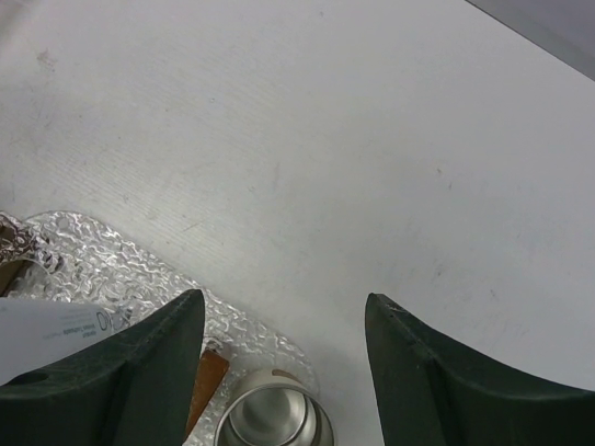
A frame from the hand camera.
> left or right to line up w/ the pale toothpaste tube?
left
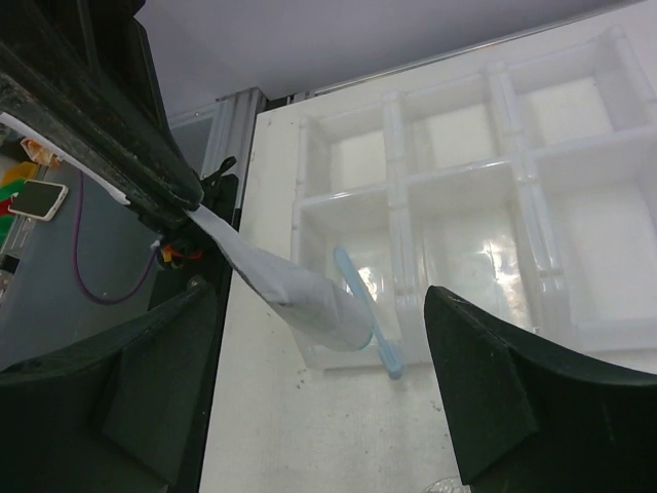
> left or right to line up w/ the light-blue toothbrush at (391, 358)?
right
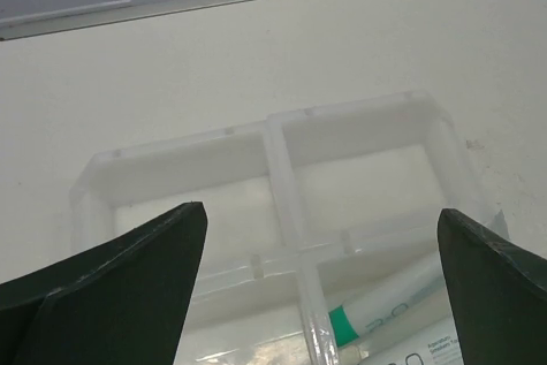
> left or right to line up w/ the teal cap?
right
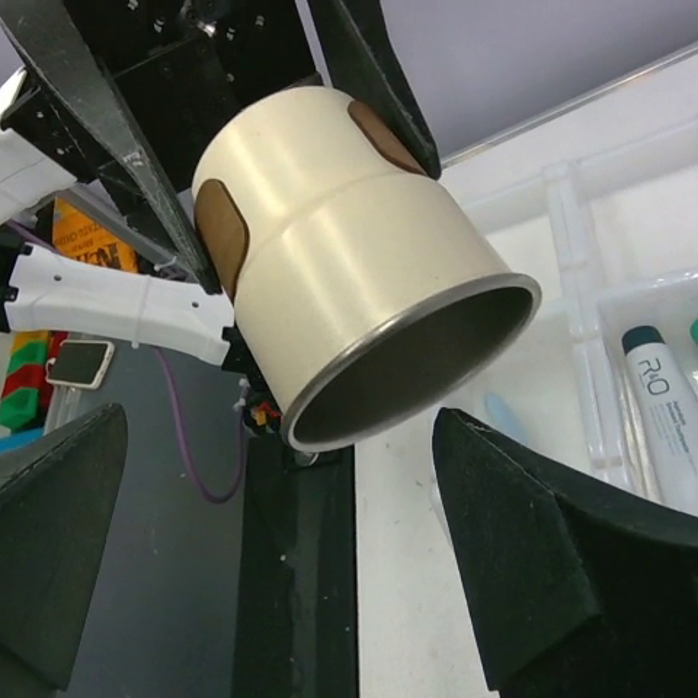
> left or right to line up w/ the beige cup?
right
